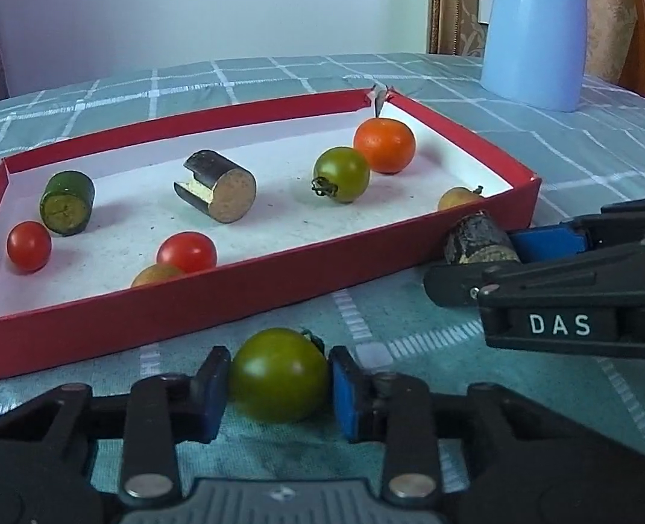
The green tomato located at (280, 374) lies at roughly 130 mm from the camera.
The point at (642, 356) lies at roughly 100 mm from the camera.
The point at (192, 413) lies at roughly 96 mm from the camera.
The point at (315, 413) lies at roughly 151 mm from the camera.
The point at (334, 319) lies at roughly 195 mm from the camera.
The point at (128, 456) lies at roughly 66 mm from the camera.
